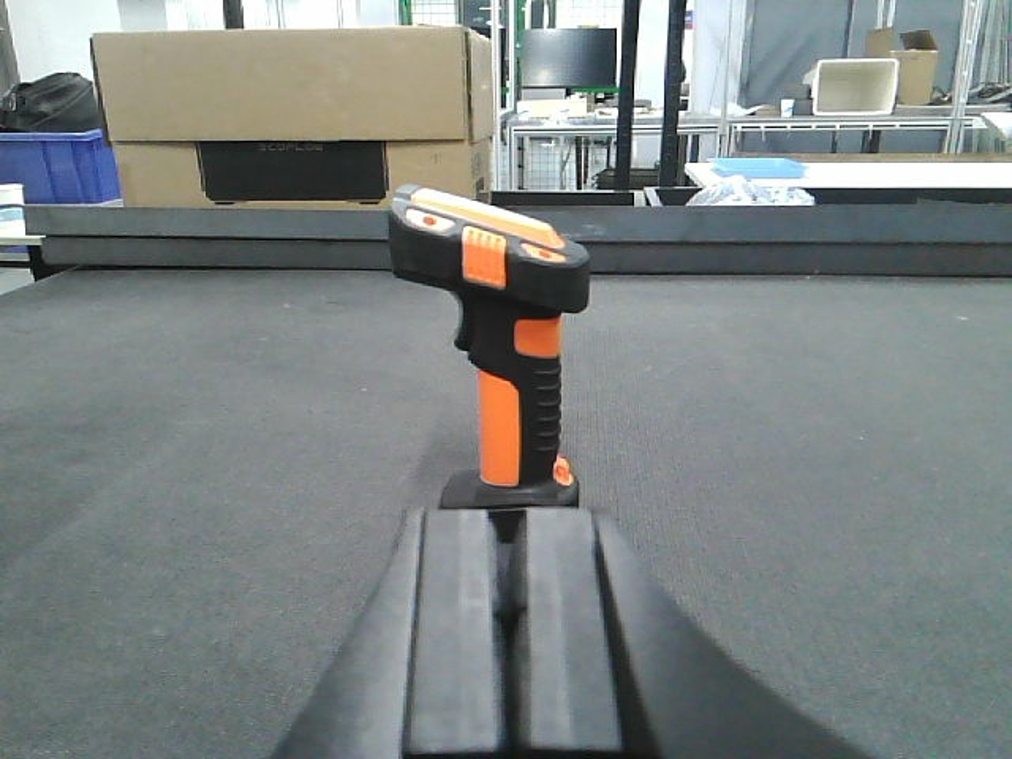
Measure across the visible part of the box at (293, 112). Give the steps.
Real size ≈ 21.4 cm
Opposite edges: (292, 31), (295, 206)
Apparent size = √((295 - 292)² + (206 - 31)²) = 175 px
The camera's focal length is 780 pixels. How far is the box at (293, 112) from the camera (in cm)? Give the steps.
Depth = focal length · real size / apparent size = 780 · 21.4 / 175 = 95.4 cm
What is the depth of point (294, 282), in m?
0.975
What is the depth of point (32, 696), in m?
0.320
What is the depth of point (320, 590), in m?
0.384
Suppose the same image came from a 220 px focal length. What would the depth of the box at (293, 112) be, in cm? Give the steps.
Depth = focal length · real size / apparent size = 220 · 21.4 / 175 = 26.9 cm
